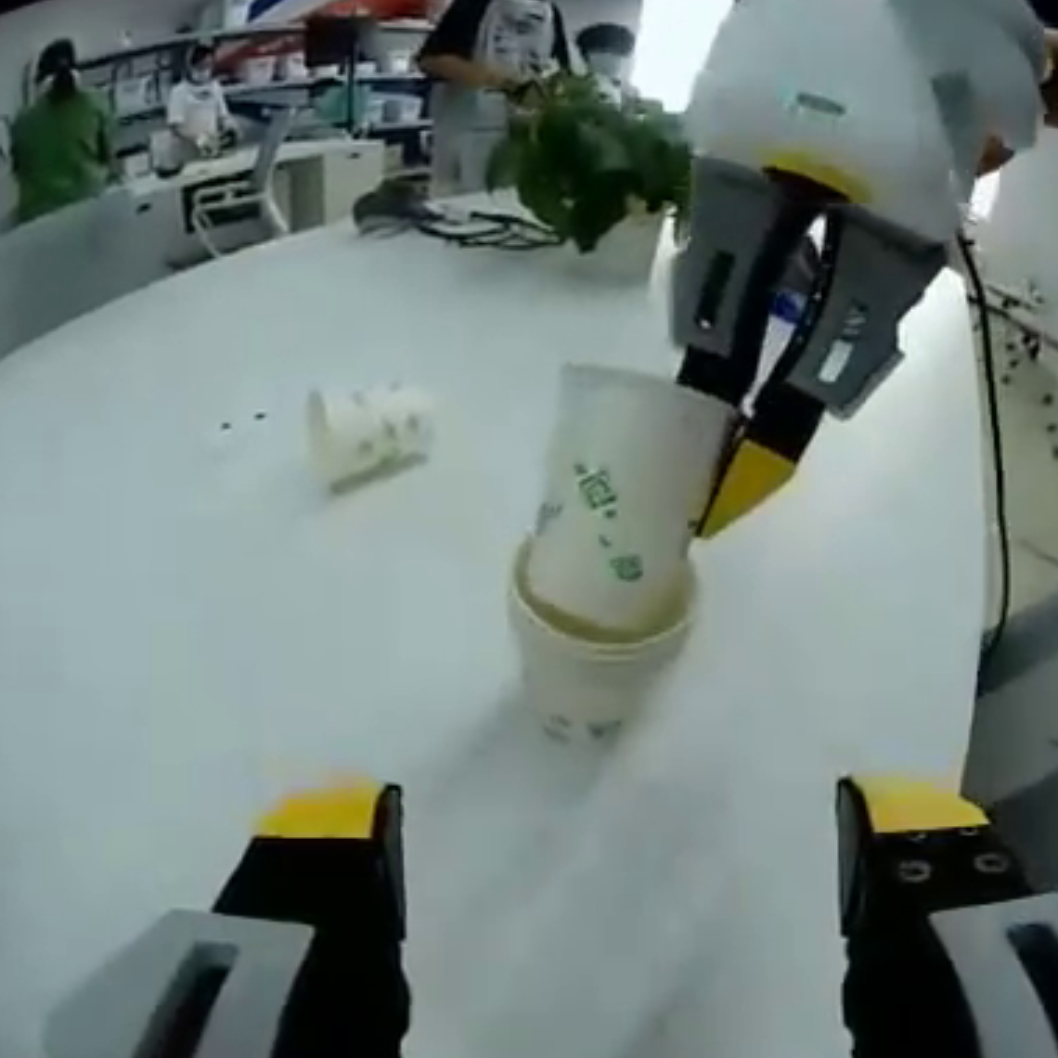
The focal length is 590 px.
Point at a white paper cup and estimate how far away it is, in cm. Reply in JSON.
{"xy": [588, 683], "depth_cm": 21.8}
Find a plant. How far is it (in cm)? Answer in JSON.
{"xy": [588, 160], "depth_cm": 65.1}
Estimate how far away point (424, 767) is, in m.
0.255
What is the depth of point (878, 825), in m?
0.082
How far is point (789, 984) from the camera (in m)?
0.190
